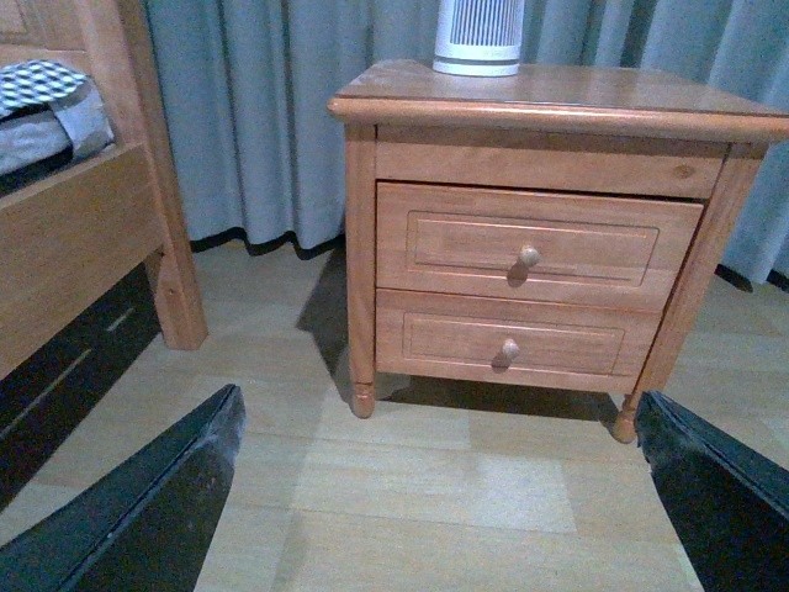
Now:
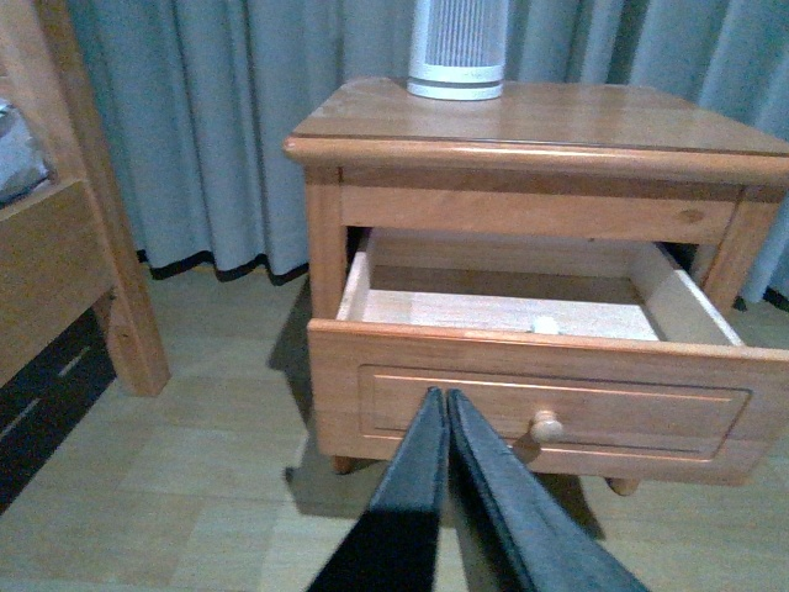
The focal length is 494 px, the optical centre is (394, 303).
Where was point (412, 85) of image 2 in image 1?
[437, 64]
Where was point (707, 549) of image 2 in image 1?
hidden
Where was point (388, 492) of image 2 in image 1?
on the gripper
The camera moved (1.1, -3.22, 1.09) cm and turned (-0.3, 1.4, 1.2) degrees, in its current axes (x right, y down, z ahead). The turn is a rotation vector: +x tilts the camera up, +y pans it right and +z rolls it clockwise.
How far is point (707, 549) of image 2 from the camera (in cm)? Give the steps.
Match in image 1: hidden, so can't triangulate
Depth by eye ≈ 63.7 cm
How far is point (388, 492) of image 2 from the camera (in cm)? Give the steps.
Match in image 1: it moves with the camera, so can't triangulate
Depth by eye ≈ 6.9 cm
